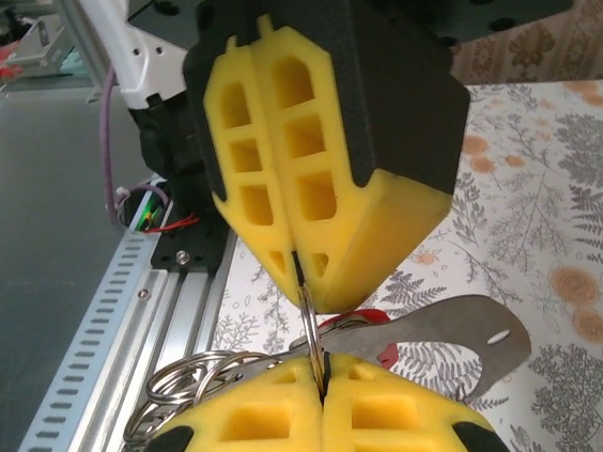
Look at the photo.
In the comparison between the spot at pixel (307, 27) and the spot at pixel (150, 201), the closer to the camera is the spot at pixel (307, 27).
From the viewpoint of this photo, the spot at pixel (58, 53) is 78.0 centimetres away.
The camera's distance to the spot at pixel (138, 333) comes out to 38.4 centimetres.
